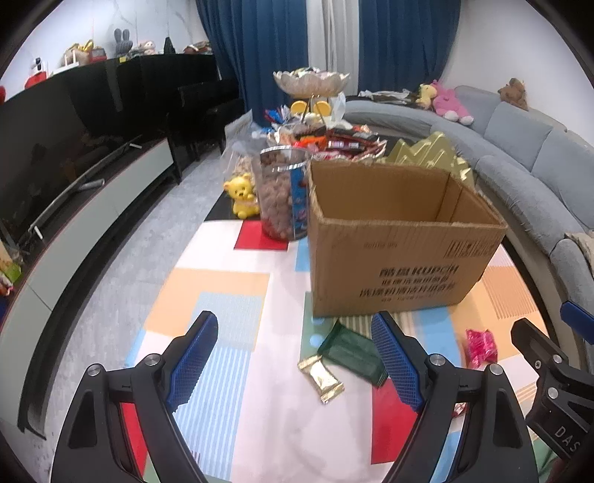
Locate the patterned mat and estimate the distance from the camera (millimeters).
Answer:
(259, 420), 197 millimeters

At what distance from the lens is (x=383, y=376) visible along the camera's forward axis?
0.720 ft

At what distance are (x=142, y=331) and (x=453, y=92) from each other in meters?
3.123

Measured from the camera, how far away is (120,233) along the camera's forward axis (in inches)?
42.30

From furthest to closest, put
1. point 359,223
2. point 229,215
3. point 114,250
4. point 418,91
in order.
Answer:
point 418,91 → point 114,250 → point 229,215 → point 359,223

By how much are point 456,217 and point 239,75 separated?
8.605 feet

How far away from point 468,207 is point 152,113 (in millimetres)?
1857

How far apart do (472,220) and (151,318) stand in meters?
0.494

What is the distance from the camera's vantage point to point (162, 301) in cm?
31.5

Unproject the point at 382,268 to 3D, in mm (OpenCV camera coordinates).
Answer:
(88, 16, 217)

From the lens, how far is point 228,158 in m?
0.452

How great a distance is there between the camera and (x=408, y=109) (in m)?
1.508

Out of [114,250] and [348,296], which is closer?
[348,296]

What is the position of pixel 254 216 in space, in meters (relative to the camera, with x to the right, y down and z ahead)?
(-0.082, -0.074, 0.457)

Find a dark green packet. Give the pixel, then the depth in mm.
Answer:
(351, 353), 243 mm

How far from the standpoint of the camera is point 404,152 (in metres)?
0.335

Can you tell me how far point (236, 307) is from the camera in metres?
0.308

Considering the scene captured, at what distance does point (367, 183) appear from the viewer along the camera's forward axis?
0.304m

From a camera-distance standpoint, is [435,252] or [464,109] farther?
[464,109]
